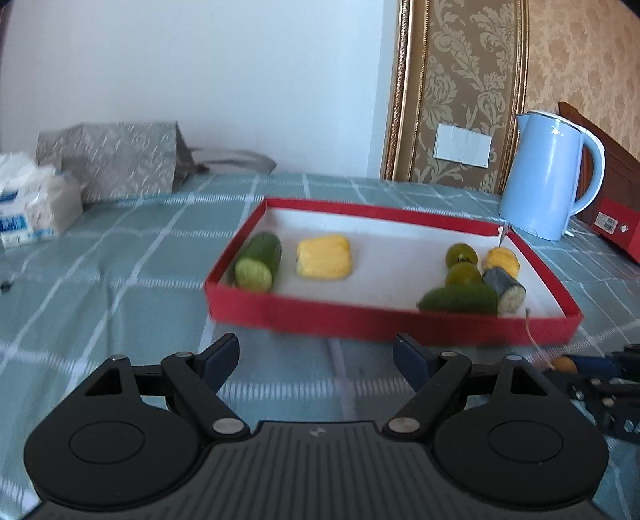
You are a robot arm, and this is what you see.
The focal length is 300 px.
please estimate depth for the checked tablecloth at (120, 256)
~267 millimetres.

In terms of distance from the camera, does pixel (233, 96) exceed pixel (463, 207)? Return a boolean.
True

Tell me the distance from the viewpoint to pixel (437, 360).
~103 millimetres.

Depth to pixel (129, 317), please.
~197 millimetres.

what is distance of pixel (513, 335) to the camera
~188 millimetres.

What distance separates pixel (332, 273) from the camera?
~255 millimetres.

